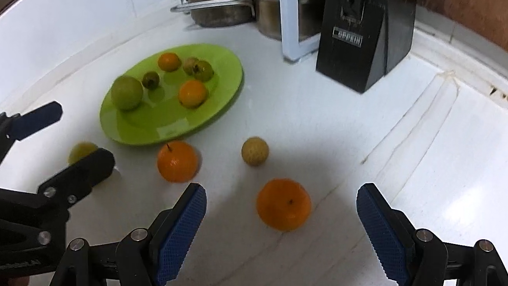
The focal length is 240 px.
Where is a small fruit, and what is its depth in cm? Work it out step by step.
Position in the image: (255, 149)
Edges: (244, 161), (265, 141)
Span in the image = √((265 - 244)² + (161 - 141)²) = 29 px
Physical span ≈ 2.7 cm
Depth = focal length · physical span / span in the image = 240 · 2.7 / 29 = 22.3 cm
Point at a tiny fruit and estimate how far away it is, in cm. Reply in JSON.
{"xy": [169, 61], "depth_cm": 33.9}
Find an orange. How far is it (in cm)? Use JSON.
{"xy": [283, 204], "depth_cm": 16.6}
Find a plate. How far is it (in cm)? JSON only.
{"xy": [160, 119], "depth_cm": 27.5}
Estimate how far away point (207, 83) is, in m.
0.322
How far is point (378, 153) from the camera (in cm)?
23.4
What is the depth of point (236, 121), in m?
0.274
